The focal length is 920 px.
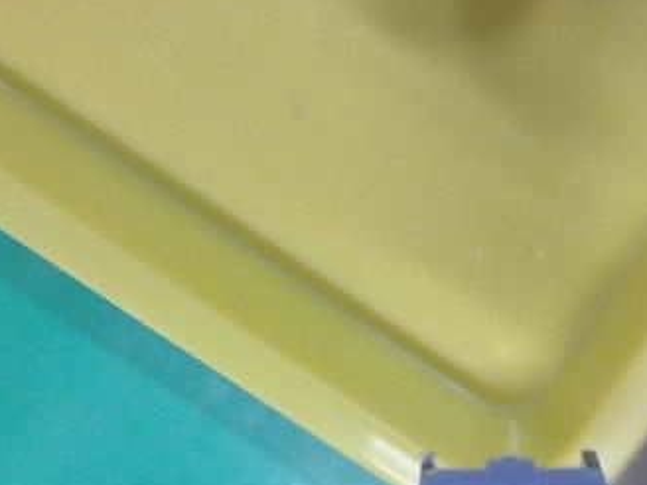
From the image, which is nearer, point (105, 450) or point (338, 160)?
point (338, 160)

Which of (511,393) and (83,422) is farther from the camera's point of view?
(83,422)

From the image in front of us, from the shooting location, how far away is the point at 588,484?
0.460 feet

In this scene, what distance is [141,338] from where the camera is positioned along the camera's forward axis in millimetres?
288

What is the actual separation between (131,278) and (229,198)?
37mm

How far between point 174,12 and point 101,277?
76mm

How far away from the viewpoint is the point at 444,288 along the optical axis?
26.5 cm

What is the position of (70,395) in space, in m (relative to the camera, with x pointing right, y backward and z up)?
(-0.078, -0.297, -0.048)

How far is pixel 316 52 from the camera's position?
260mm

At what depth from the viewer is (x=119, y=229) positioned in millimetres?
261

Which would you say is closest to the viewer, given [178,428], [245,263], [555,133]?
[555,133]

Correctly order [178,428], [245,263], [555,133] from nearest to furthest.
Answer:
[555,133]
[245,263]
[178,428]

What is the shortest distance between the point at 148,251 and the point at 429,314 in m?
0.081

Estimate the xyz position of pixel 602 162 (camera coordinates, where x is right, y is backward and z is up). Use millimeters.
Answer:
(78, -250, 22)

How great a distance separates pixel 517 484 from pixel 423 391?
0.407ft

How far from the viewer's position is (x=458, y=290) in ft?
0.867

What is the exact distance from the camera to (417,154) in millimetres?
260

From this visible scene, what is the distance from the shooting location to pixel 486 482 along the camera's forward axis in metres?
0.143

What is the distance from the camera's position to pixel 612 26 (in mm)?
243

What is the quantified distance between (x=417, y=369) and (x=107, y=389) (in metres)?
0.098

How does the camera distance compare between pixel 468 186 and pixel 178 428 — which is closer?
pixel 468 186

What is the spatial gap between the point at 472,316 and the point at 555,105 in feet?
0.213

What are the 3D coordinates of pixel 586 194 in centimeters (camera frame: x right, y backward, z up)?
(7.4, -25.2, 1.4)
